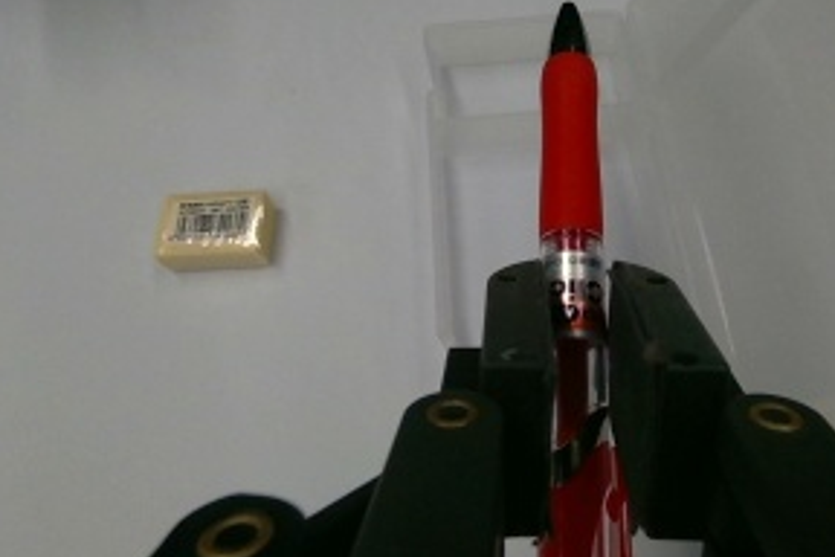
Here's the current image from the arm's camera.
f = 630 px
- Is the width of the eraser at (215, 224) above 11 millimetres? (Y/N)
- Y.
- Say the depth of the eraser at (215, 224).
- 196 millimetres.
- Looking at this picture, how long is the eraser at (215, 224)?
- 35 millimetres.
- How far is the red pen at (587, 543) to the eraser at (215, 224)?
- 161 millimetres.
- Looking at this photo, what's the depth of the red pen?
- 81 millimetres.
